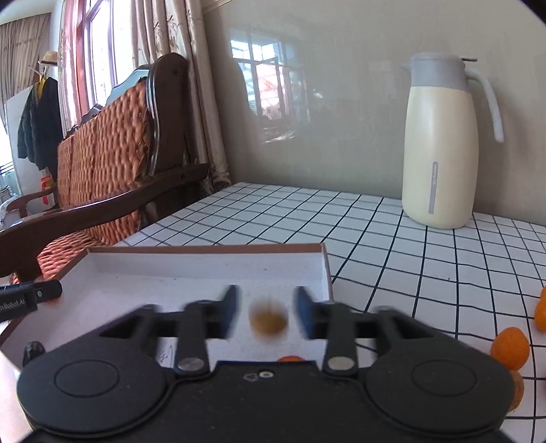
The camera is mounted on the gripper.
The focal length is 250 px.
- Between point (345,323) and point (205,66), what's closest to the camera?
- Point (345,323).
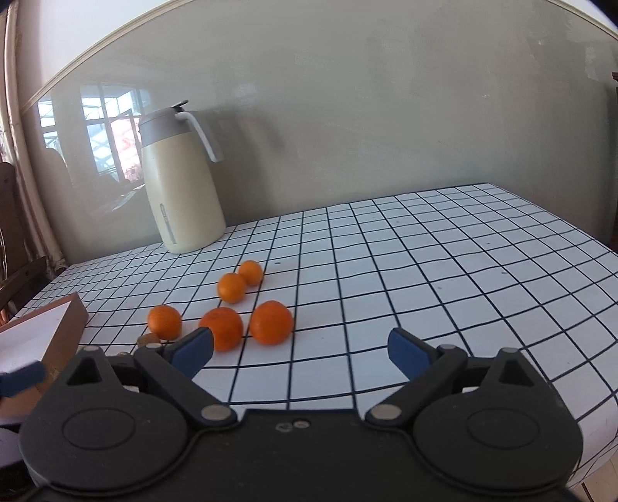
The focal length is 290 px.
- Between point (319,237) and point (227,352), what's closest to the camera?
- Point (227,352).
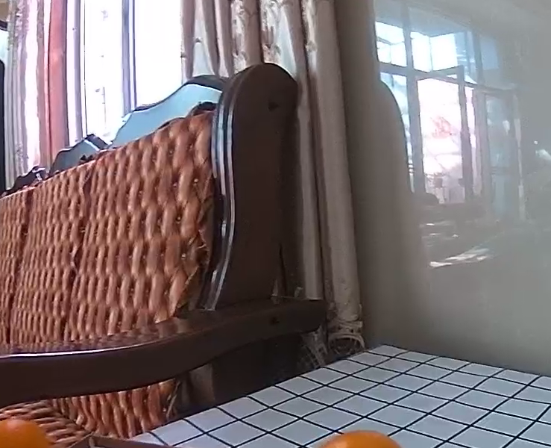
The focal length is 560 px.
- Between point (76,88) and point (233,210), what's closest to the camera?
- Point (233,210).
